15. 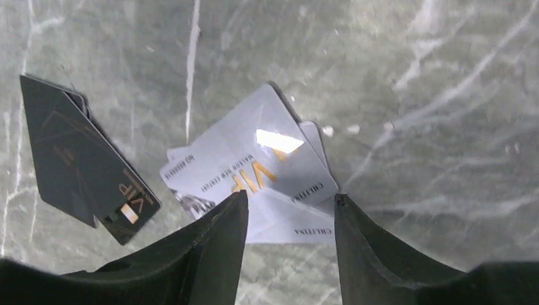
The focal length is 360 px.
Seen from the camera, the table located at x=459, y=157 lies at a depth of 0.121 m.
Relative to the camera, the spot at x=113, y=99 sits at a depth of 0.199 m.
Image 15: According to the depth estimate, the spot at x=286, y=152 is 0.156 m from the camera.
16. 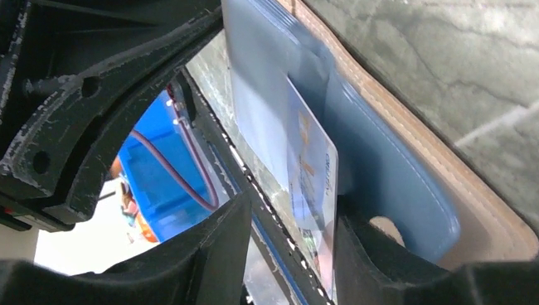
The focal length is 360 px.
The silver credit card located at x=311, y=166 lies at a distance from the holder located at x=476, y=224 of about 0.067 m.
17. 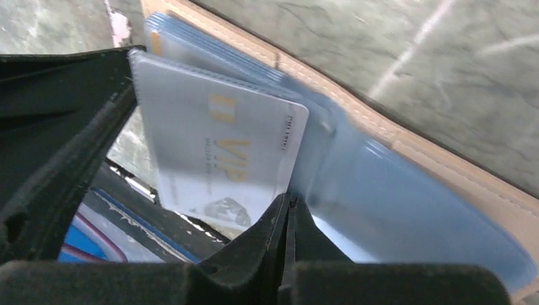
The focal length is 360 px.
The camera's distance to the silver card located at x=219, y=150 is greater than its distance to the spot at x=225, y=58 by 0.020 m.
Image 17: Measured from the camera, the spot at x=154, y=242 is 0.327 m away.
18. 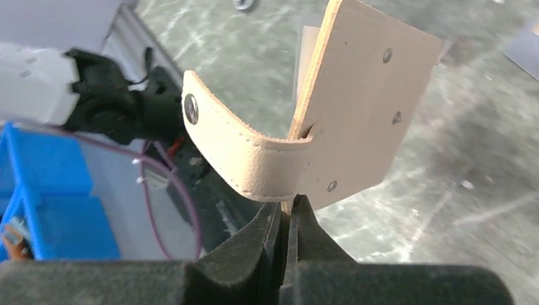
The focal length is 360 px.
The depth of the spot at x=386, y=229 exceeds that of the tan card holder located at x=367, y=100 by 0.164 m.
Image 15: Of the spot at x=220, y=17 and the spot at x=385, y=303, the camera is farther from the spot at x=220, y=17.
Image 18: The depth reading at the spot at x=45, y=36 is 0.639 m.
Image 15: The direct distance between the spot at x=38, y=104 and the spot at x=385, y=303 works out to 0.236 m.
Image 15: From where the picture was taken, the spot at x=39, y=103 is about 0.226 m away.
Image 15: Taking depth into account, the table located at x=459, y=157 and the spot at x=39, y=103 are 0.231 m apart.
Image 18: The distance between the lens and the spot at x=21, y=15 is 0.600 m.
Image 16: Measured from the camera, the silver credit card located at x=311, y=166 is 0.139 m away.
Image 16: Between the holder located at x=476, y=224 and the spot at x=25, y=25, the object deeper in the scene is the spot at x=25, y=25.
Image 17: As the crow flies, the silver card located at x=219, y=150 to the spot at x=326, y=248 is 0.064 m.
